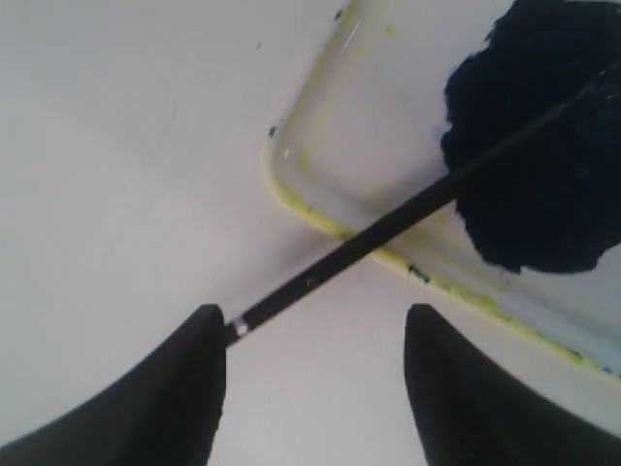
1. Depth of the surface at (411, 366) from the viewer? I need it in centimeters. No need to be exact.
11
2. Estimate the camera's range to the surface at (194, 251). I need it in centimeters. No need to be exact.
25
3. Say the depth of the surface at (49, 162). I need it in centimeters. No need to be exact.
26
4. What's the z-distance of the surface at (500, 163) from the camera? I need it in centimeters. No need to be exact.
25
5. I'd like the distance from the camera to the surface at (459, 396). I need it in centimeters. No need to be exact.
8
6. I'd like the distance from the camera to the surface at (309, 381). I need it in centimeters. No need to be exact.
24
